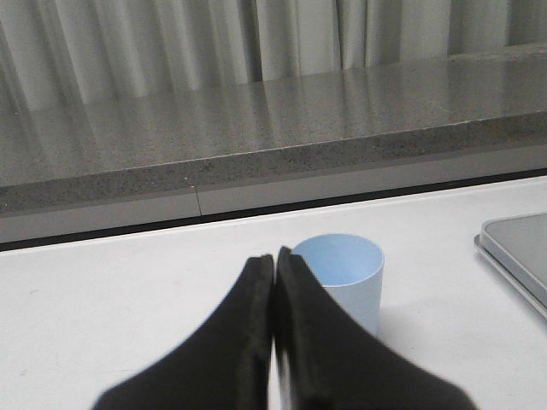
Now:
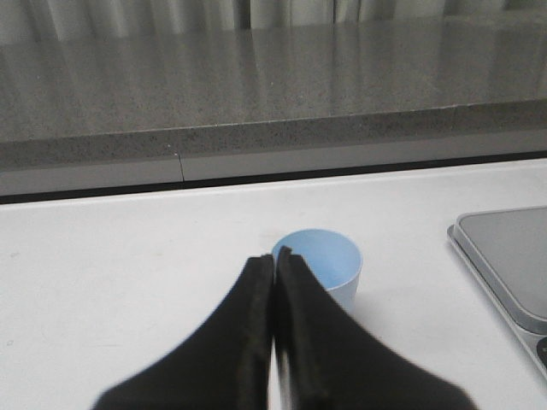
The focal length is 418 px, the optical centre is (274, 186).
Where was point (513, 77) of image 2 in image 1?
[523, 95]
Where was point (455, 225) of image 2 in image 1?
[480, 233]
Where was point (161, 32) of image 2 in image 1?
[179, 90]
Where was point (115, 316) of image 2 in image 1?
[132, 342]
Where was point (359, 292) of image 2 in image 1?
[385, 306]
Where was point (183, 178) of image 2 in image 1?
[201, 213]
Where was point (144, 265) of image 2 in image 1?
[161, 293]
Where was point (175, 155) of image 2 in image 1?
[192, 188]
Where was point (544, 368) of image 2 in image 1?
out of view
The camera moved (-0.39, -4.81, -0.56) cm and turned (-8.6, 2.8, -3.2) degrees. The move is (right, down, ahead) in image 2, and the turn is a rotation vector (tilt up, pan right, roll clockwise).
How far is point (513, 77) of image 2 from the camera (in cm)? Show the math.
Match in image 1: (523, 95)
Lens distortion: small
With the camera's turn undone = (523, 95) rotated by (8.6, -2.8, 3.2) degrees = (512, 44)
Parallax in y = 44 - 77 = -33 px
Pixels from centre = 44 - 186 = -142 px
Depth = (focal length · move down - pixels from centre · move ahead) / parallax = (418 · (-4.81) - (-142) · (-0.56)) / (-33) = (-2010.58 - 79.52) / (-33) = -2090.1 / (-33) = 63.3 cm
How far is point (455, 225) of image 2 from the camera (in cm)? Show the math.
Match in image 1: (480, 233)
Lens distortion: small
With the camera's turn undone = (480, 233) rotated by (8.6, -2.8, 3.2) degrees = (453, 180)
Parallax in y = 180 - 225 = -45 px
Pixels from centre = 180 - 186 = -6 px
Depth = (focal length · move down - pixels from centre · move ahead) / parallax = (418 · (-4.81) - (-6) · (-0.56)) / (-45) = (-2010.58 - 3.36) / (-45) = -2013.94 / (-45) = 44.8 cm
